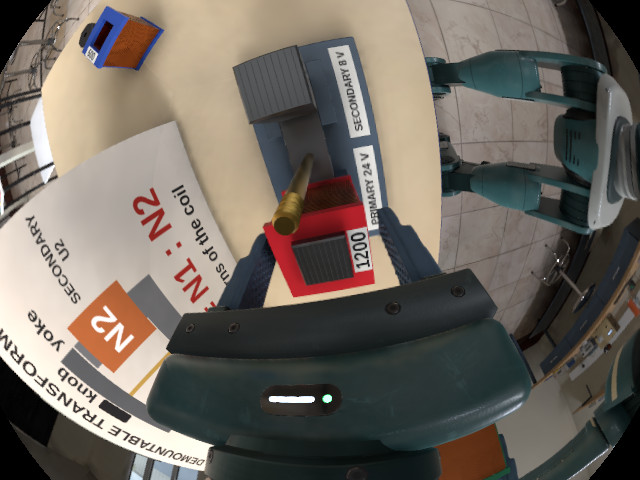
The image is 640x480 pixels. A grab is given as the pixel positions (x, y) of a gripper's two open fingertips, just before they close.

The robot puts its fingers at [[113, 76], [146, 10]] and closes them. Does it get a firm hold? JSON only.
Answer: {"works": true}

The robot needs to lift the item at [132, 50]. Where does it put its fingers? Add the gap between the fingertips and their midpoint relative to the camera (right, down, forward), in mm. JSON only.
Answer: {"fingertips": [[105, 69], [140, 7]], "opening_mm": 78, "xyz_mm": [-208, -211, 81]}

